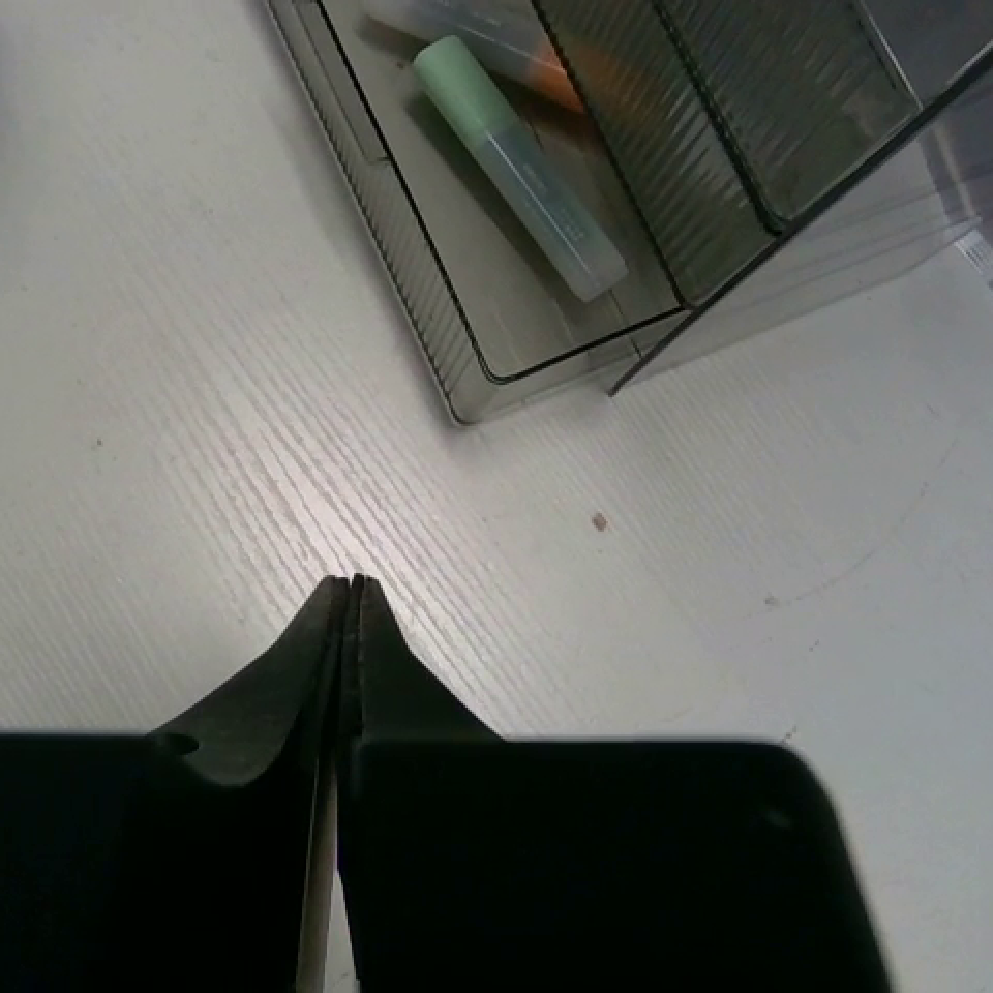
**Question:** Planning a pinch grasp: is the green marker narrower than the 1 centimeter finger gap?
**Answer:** nope

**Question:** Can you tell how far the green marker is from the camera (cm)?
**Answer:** 30.8

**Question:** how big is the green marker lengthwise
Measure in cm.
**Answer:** 11.8

